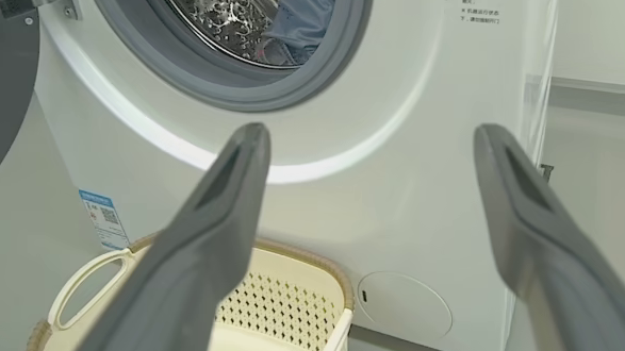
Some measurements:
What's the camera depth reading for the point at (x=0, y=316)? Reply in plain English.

About 74 cm from the camera.

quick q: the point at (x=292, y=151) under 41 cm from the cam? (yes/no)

No

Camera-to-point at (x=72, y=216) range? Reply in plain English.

That's 90 cm.

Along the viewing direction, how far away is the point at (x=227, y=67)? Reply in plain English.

It's 56 cm away.

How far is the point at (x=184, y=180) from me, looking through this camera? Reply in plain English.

It's roughly 58 cm from the lens.

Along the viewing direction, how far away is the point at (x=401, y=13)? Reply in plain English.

It's 39 cm away.

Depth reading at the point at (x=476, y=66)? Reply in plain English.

It's 38 cm away.

